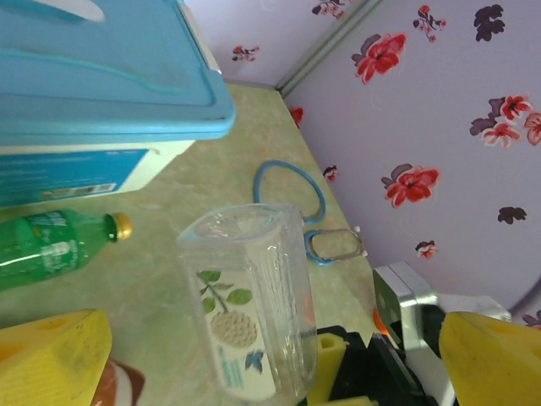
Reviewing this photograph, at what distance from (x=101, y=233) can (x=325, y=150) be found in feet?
1.918

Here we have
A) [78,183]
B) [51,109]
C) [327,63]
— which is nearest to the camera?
[51,109]

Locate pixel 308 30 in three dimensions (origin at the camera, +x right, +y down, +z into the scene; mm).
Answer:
(78, -356, 682)

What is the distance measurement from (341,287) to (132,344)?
1.256ft

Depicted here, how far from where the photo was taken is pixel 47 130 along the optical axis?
21.2 centimetres

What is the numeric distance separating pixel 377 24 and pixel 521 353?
0.751 metres

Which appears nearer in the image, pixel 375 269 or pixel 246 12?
pixel 375 269

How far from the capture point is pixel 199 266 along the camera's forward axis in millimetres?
166

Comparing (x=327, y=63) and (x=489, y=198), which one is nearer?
(x=489, y=198)

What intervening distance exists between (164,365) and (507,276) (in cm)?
60.7

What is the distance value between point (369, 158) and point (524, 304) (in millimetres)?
396

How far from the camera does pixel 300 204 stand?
645 mm

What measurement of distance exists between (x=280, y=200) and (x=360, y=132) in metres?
0.273

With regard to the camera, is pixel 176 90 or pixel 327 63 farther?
pixel 327 63

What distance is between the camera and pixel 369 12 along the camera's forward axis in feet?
2.234

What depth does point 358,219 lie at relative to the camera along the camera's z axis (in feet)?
2.558

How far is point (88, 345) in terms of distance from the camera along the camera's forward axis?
84 mm

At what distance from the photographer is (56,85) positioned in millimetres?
226

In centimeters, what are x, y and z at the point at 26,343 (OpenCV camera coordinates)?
(-5.1, 2.9, 6.8)

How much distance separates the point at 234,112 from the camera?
0.337 metres

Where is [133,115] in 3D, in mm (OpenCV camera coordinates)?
(-105, -67, 254)

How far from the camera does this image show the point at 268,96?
75.2 cm

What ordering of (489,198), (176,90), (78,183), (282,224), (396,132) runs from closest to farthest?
1. (282,224)
2. (176,90)
3. (78,183)
4. (489,198)
5. (396,132)
